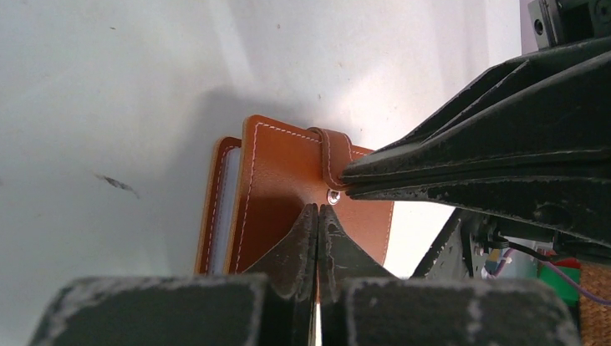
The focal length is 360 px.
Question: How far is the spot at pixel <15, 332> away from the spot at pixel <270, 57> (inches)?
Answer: ~5 inches.

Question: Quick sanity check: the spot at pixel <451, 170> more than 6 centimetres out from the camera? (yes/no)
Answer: Yes.

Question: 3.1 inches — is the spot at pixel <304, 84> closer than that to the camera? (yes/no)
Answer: No.

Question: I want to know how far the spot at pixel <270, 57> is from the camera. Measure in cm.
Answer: ~16 centimetres.

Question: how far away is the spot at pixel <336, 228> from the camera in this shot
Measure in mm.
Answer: ~114 millimetres.

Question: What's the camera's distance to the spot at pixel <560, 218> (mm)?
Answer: ~91 millimetres.

